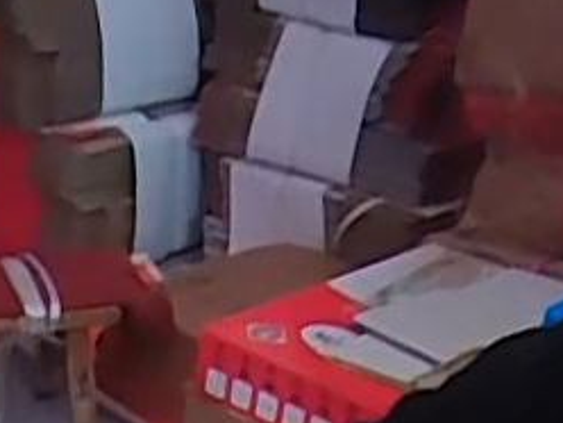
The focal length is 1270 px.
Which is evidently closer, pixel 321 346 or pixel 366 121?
pixel 321 346

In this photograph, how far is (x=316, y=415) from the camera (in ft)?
3.952

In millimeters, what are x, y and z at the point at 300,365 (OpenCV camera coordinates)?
(19, 151, 1248)

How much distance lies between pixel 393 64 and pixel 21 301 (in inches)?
26.58

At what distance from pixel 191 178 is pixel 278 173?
11.46 inches

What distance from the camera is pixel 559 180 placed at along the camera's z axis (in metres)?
1.538

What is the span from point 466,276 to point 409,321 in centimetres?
17.3

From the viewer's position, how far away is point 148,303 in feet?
5.149

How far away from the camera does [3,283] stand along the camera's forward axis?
4.806ft

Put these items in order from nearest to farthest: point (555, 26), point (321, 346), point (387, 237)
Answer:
point (321, 346), point (555, 26), point (387, 237)

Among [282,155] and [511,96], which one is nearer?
[511,96]

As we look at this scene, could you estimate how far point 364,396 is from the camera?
120.5cm

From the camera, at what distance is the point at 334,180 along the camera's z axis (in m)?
1.889

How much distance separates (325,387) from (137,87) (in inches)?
36.27

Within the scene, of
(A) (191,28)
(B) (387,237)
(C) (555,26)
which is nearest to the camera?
(C) (555,26)

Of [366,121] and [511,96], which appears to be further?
[366,121]

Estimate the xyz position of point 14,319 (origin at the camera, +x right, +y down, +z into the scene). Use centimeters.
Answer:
(-30.7, 12.4, 146.7)

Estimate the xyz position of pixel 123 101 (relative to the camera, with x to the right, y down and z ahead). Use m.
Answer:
(-0.249, -0.174, 2.020)

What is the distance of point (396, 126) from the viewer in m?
1.830

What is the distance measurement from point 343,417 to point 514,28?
1.750ft

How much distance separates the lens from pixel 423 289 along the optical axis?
1452 mm

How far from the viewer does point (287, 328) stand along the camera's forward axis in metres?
1.276

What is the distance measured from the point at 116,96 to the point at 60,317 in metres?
0.591
